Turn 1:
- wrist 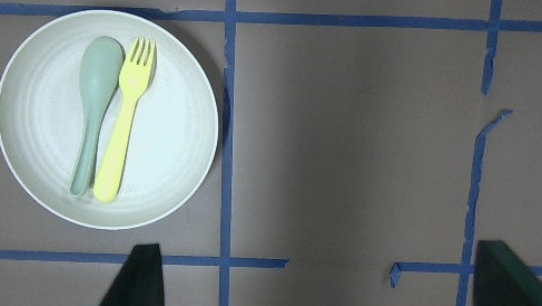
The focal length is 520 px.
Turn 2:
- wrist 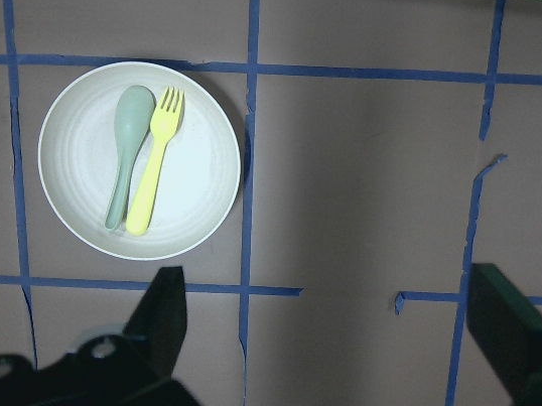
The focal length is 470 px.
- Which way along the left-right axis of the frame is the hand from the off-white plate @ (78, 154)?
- Right.
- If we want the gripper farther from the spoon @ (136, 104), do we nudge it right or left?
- Right.
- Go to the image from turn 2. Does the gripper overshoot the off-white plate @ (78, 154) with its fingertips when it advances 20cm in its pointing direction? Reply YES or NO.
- NO.
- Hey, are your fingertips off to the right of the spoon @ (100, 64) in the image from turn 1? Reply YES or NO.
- YES.
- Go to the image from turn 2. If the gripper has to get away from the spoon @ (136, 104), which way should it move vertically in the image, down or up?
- Down.
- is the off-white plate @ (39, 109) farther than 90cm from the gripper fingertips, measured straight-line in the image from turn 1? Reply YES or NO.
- NO.
